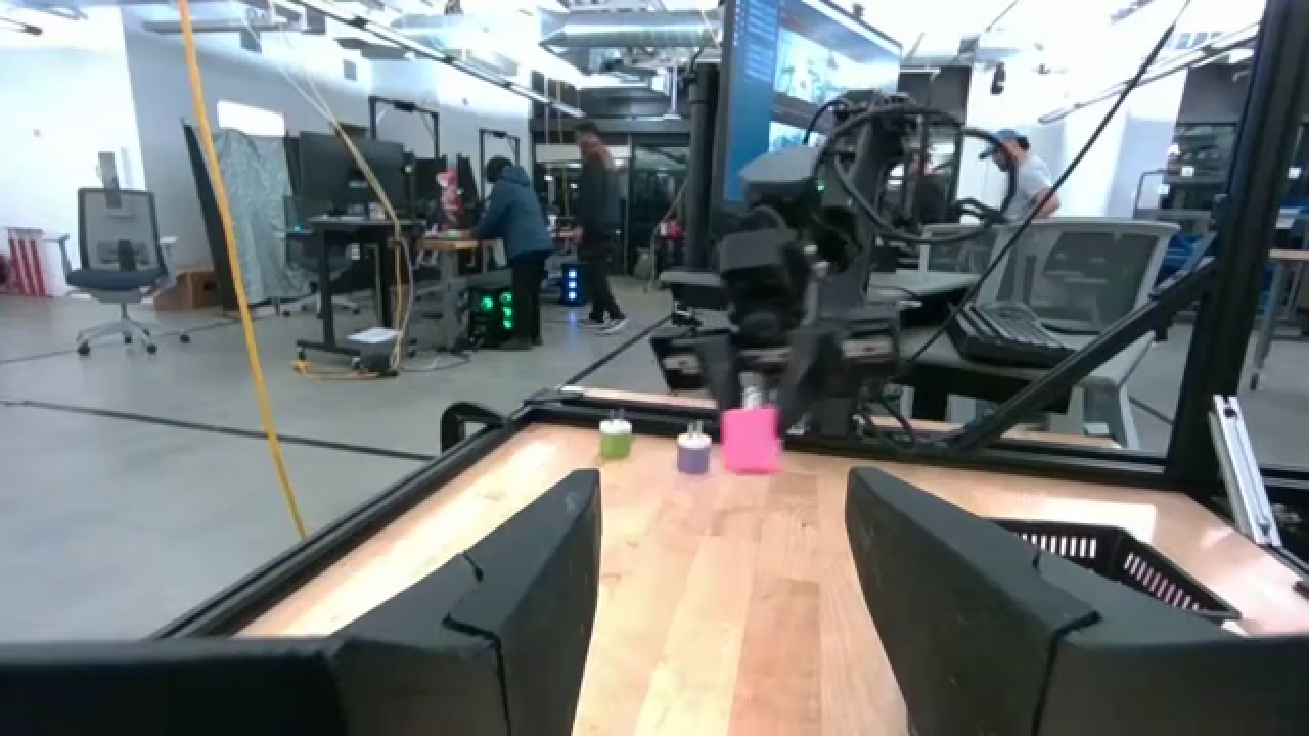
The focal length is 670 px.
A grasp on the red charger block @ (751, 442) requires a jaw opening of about 1.4in.
